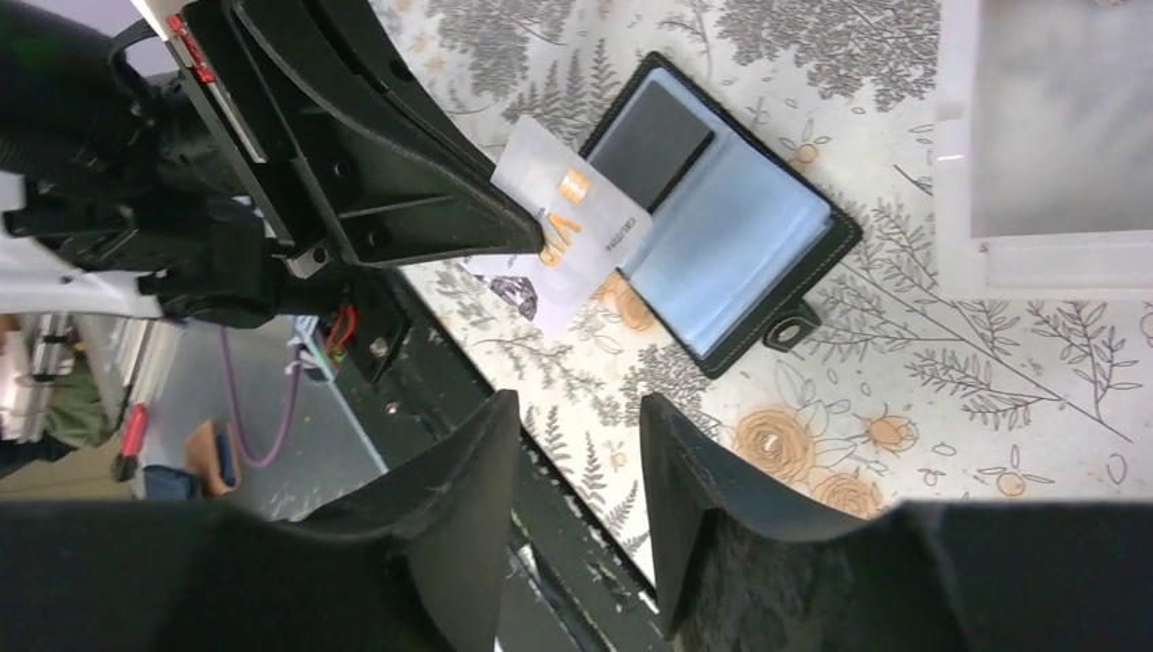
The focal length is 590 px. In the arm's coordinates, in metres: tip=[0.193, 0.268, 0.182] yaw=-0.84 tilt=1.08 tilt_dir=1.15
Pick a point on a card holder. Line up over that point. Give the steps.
Card holder: at (751, 237)
Going straight down, the gripper lands at: (797, 387)
Error right in the picture ≈ -0.015 m
Error up in the picture ≈ 0.074 m
Picture right, in the arm's axes = (cos(yaw), sin(yaw)) = (cos(-0.84), sin(-0.84)) = (0.667, -0.745)
Picture up, in the arm's axes = (-sin(yaw), cos(yaw)) = (0.745, 0.667)
Move = error right * picture right + error up * picture up = -0.015 * (0.667, -0.745) + 0.074 * (0.745, 0.667) = (0.045, 0.061) m
New position = tip + move = (0.193, 0.268) + (0.045, 0.061) = (0.238, 0.329) m
Distance to move = sqrt(0.045^2 + 0.061^2) = 0.076 m
Lined up before the move (within 0.02 m)? 0.076 >= 0.02, so no
